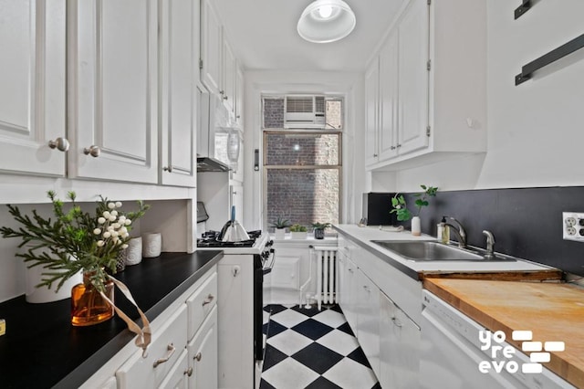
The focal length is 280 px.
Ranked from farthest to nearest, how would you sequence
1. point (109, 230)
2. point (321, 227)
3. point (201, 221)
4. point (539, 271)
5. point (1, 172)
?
point (321, 227) → point (201, 221) → point (539, 271) → point (109, 230) → point (1, 172)

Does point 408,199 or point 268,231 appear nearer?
point 408,199

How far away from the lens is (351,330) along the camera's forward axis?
8.02ft

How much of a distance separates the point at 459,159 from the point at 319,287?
1814 millimetres

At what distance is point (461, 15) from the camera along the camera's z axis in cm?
168

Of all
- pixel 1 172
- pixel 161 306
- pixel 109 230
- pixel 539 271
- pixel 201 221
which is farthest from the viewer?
pixel 201 221

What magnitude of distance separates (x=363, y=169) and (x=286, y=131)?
1007mm

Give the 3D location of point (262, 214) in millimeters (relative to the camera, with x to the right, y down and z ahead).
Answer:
(-348, 230, 3305)

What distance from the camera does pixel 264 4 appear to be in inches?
80.5

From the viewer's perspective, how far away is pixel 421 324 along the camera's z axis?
118 cm

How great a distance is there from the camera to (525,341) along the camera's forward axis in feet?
2.25

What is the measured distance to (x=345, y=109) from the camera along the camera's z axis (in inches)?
129

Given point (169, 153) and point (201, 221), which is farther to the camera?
point (201, 221)

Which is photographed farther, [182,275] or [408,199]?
[408,199]

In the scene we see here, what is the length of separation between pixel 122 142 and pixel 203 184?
1.55 metres

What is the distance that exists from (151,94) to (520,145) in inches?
69.5

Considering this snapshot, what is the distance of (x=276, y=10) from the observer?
2.12 m

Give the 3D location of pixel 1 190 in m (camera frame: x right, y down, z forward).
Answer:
(-0.61, -0.01, 0.59)

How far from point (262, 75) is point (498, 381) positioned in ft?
10.3

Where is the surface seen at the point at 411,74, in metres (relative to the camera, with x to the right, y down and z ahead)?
(0.82, -0.82, 1.93)

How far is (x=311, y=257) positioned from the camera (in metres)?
3.03

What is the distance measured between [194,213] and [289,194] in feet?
5.77

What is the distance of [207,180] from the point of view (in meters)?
2.49
